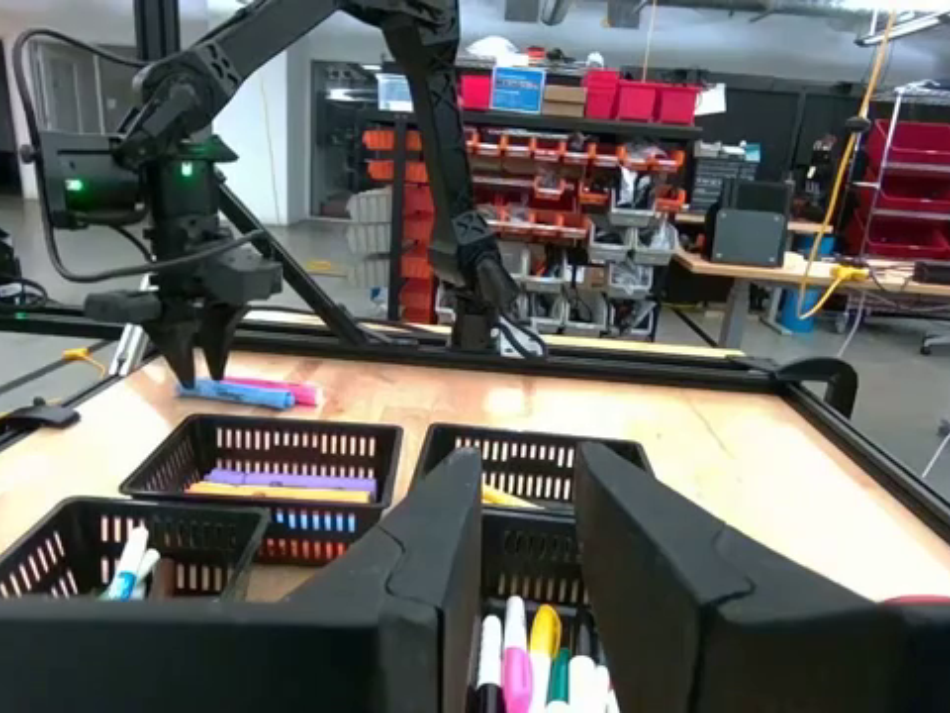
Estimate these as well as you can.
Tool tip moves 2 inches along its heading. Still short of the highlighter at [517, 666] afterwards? Yep
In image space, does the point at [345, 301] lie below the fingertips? Nope
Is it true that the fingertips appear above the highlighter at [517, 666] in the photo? Yep
